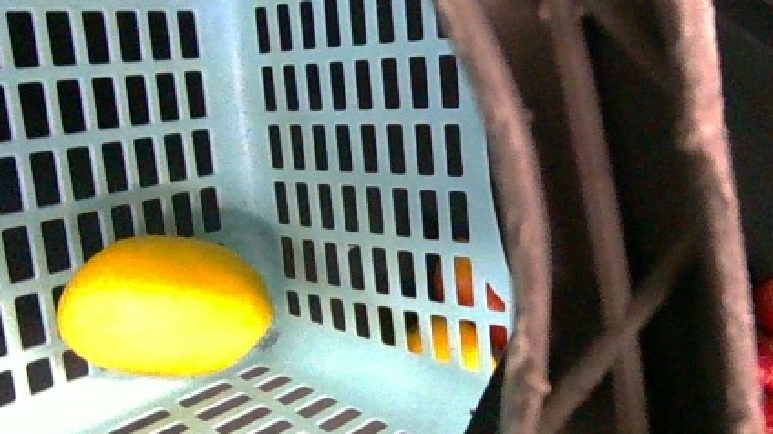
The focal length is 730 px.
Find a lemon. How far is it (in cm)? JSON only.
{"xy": [163, 305], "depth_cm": 26.5}
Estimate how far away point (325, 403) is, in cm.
30.5
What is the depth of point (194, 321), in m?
0.27
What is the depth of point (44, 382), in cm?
28.3
